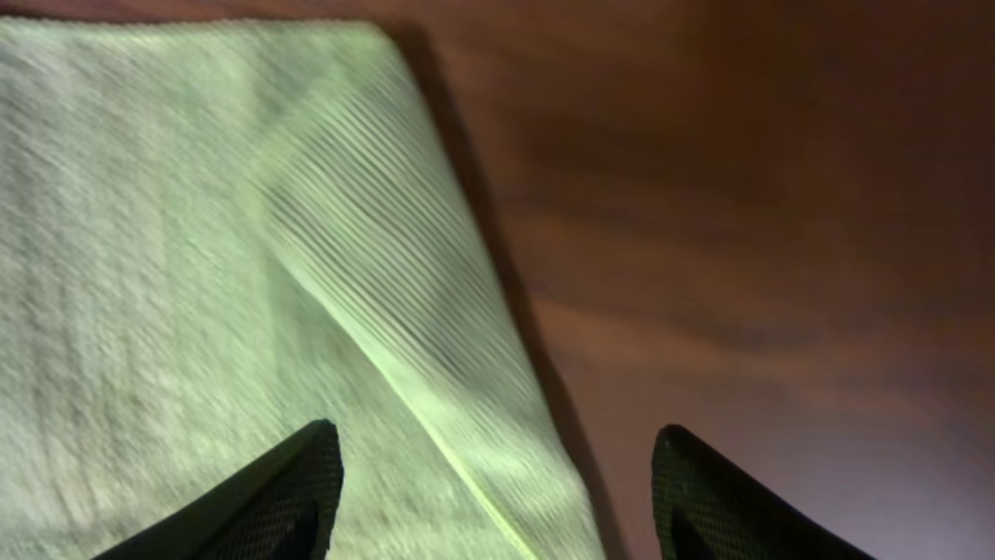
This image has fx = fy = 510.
Q: alignment move for the green cloth near x=251, y=290? Round it.
A: Left 7 cm; up 0 cm
Q: the depth at the green cloth near x=251, y=290? Round it.
A: 15 cm
